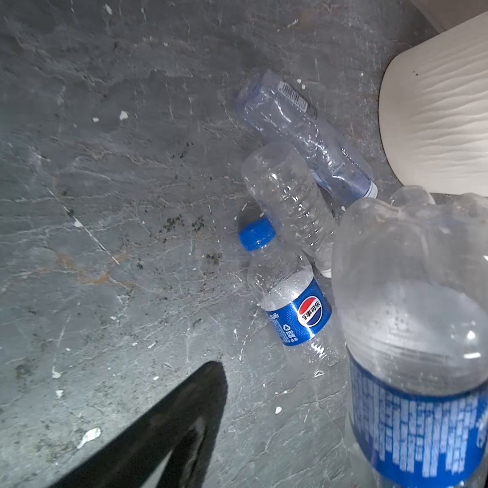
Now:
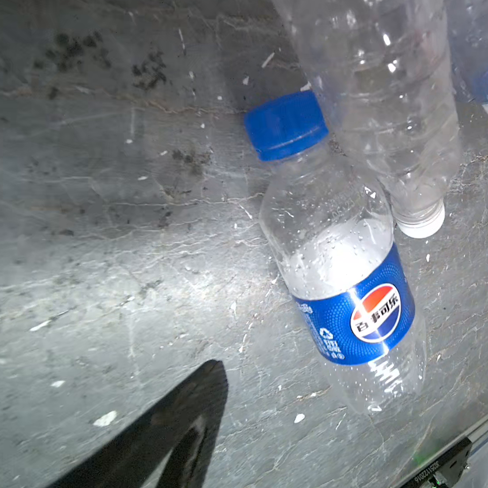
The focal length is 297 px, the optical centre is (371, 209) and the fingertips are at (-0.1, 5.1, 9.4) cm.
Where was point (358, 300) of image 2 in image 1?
[299, 305]
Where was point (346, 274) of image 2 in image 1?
[291, 293]
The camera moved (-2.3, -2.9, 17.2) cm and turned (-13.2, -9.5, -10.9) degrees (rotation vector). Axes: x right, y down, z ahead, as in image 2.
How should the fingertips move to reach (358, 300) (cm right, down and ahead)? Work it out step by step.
In image 1: (299, 305)
Lens distortion: small, but non-square pixels can throw off triangulation
Estimated depth ≈ 12.7 cm
Right of the camera ≈ -0.6 cm
Down from the camera ≈ 3.6 cm
Offset = (right, down, depth) - fingertips = (-0.6, 3.6, 12.7) - (-0.1, 5.1, 9.4) = (-0.5, -1.5, 3.3) cm
Would closing now pinch that exact spot? no
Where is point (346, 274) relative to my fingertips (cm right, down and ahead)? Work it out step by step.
In image 1: (291, 293)
Lens distortion: small, but non-square pixels can throw off triangulation
Estimated depth ≈ 12.2 cm
Right of the camera ≈ -1.1 cm
Down from the camera ≈ 2.5 cm
Offset = (right, down, depth) - fingertips = (-1.1, 2.5, 12.2) - (-0.1, 5.1, 9.4) = (-1.0, -2.6, 2.8) cm
Would closing now pinch that exact spot? no
